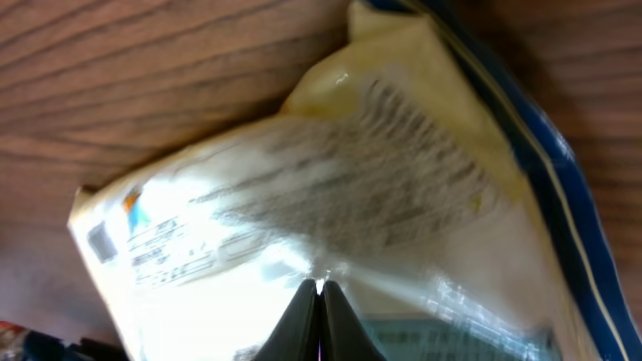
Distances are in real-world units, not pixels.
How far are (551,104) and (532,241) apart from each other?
39 mm

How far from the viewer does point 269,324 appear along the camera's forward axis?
133mm

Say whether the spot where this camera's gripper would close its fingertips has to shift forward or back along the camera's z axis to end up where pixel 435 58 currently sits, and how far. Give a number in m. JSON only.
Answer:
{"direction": "back", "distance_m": 0.021}

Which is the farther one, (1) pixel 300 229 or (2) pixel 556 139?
(1) pixel 300 229

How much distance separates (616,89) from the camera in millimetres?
69

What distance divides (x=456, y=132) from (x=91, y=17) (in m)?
0.11

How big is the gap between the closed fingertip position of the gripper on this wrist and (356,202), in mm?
30

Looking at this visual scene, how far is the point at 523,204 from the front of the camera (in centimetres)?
8.7

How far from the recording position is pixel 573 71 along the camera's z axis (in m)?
0.07

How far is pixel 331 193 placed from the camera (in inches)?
3.87

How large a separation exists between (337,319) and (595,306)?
9.4cm

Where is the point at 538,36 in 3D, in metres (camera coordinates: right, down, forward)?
(0.046, -0.030, 0.067)

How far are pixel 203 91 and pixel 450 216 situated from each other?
0.08 meters

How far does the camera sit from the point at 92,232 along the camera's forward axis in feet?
0.45

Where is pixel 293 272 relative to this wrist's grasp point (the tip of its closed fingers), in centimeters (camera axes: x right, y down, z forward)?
(-0.9, -0.1, 2.2)

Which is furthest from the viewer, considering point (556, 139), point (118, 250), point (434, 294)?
point (118, 250)

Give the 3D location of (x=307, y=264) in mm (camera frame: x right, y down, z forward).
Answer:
(-4, 29, 113)

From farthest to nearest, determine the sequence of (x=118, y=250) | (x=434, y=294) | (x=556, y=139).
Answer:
(x=118, y=250) > (x=434, y=294) > (x=556, y=139)

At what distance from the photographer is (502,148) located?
0.08 meters

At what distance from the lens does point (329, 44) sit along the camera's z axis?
8.3 cm

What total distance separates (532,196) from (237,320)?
0.387ft

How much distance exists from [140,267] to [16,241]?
22.2 cm

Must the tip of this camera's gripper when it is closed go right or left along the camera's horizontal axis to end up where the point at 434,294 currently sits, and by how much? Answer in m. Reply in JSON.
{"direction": "right", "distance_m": 0.037}

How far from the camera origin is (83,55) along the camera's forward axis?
10.9cm

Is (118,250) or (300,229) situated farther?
(118,250)

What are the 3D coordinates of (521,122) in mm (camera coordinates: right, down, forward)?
(49, -14, 78)

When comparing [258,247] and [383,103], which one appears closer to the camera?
[383,103]
